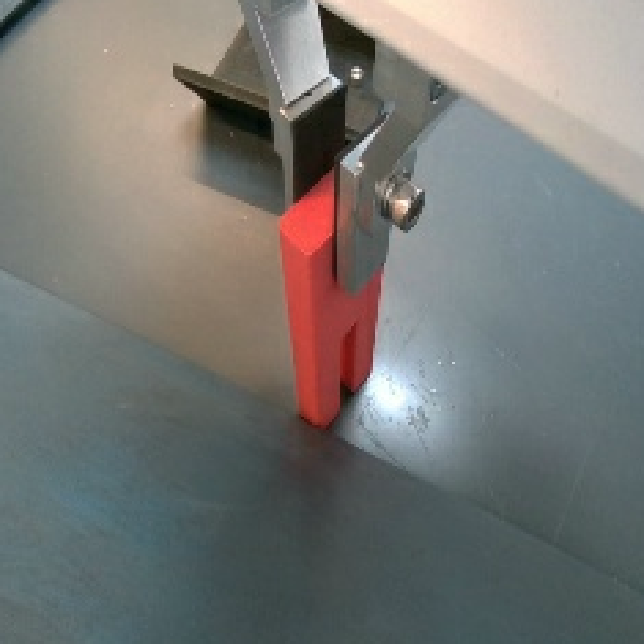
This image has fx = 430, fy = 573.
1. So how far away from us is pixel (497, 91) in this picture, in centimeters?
7.0 cm or so.
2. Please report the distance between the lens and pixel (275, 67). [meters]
Somewhere near 0.124 m.
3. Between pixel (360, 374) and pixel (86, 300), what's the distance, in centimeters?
15.6 cm
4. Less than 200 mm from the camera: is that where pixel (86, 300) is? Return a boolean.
False
